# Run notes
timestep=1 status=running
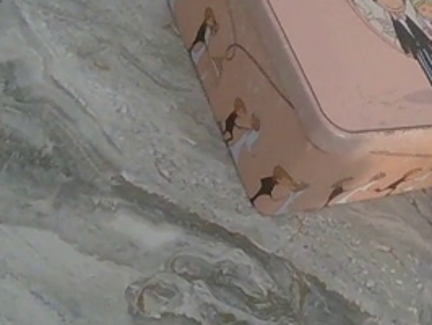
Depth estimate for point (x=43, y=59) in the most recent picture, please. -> 368 millimeters.
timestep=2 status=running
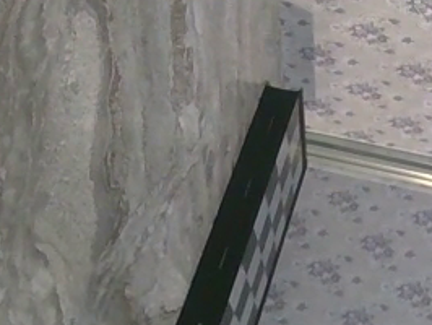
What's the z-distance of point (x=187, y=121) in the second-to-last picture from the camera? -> 385 millimeters.
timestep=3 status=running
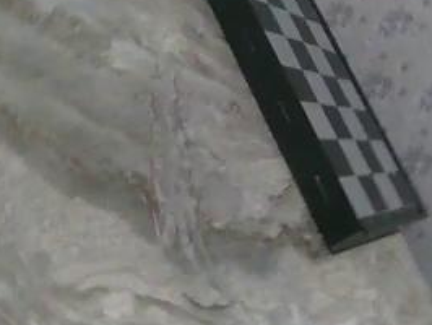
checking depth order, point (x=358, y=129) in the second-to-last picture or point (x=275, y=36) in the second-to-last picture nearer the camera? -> Point (x=275, y=36) in the second-to-last picture.
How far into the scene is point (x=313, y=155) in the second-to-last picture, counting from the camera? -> 983 millimeters.
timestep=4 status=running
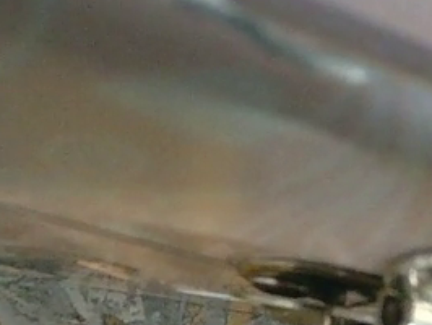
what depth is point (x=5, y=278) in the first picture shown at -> 293 millimeters.
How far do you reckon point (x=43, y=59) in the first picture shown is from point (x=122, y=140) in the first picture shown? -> 65 millimeters.
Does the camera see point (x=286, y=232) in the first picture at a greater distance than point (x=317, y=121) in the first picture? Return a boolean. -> True
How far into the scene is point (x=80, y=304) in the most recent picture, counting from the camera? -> 99 millimeters.
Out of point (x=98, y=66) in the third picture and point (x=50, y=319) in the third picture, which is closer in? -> Point (x=50, y=319) in the third picture.
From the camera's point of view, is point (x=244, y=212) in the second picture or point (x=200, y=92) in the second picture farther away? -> Point (x=244, y=212) in the second picture.
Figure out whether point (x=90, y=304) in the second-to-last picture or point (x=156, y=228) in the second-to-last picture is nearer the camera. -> Point (x=90, y=304) in the second-to-last picture.
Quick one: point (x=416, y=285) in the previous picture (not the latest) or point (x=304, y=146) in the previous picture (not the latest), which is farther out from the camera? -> Point (x=416, y=285) in the previous picture (not the latest).
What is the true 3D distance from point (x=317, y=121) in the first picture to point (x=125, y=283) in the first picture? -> 121 millimeters.
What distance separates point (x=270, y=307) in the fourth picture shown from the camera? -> 107 millimeters.
